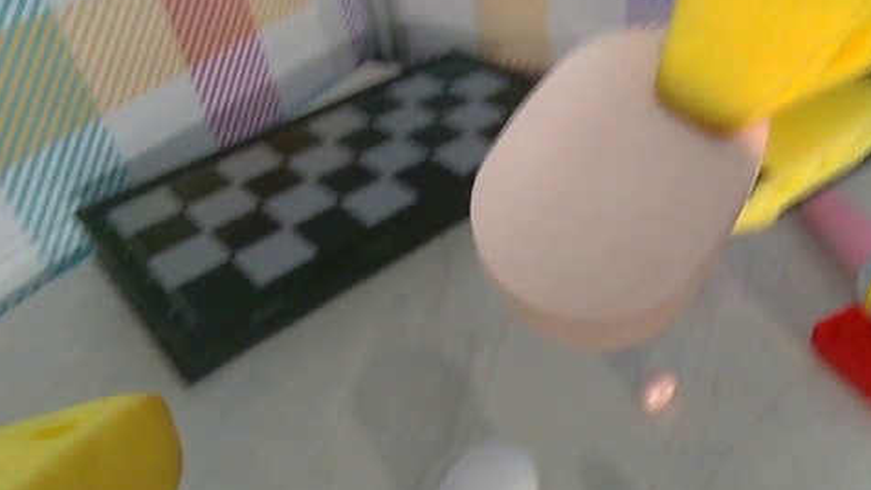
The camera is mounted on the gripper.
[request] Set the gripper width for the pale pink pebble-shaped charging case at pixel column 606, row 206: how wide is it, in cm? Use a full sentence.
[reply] The pale pink pebble-shaped charging case at pixel column 606, row 206 has a width of 4.1 centimetres.
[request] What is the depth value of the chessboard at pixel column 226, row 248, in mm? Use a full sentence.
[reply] The chessboard at pixel column 226, row 248 is at a depth of 465 millimetres.
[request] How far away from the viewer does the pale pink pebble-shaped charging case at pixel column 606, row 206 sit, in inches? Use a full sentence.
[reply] The estimated depth of the pale pink pebble-shaped charging case at pixel column 606, row 206 from the camera is 4.5 inches.
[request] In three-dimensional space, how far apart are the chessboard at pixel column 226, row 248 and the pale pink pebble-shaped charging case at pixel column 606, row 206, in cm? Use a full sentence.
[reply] The direct distance between the chessboard at pixel column 226, row 248 and the pale pink pebble-shaped charging case at pixel column 606, row 206 works out to 41.2 centimetres.
